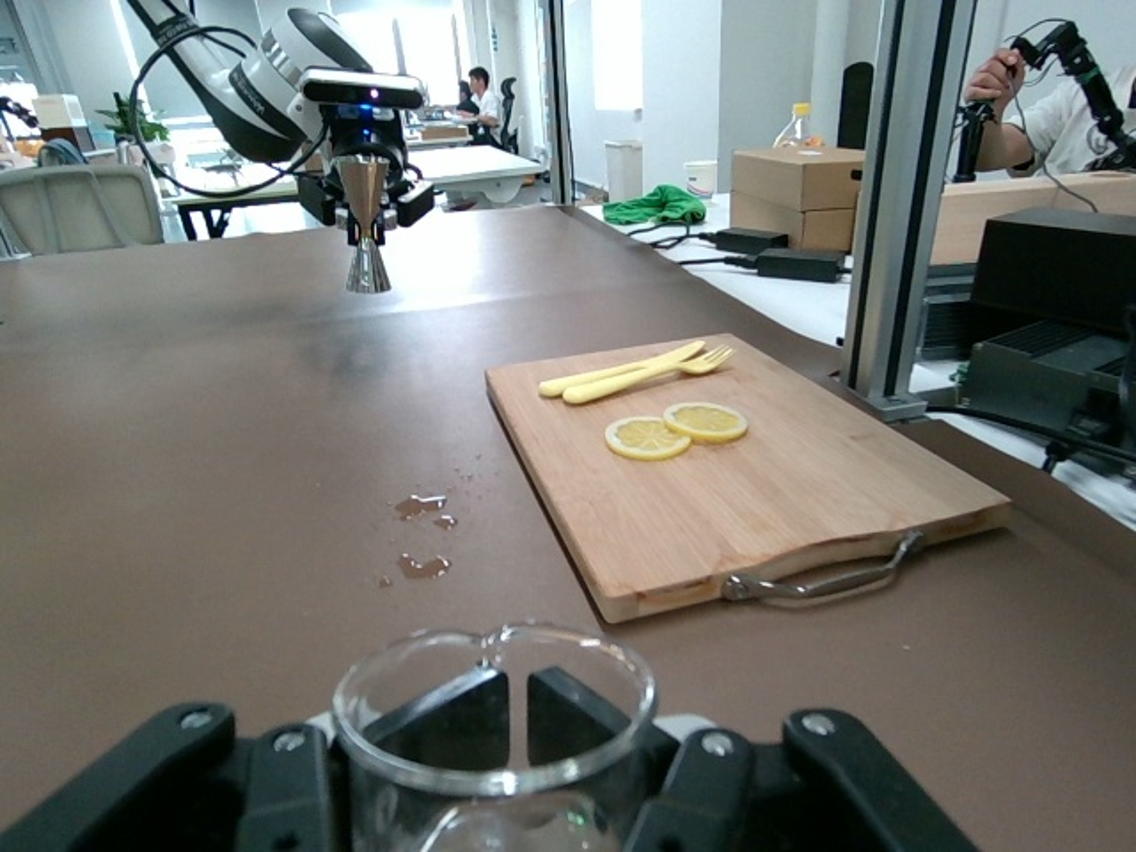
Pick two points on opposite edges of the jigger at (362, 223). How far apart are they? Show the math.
Real span ≈ 14.0 cm
Opposite edges: (361, 155), (364, 291)
Apparent span = sqrt((364 - 361)^2 + (291 - 155)^2) = 136 px
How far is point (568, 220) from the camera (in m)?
1.383
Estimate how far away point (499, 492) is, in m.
0.446
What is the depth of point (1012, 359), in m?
0.478
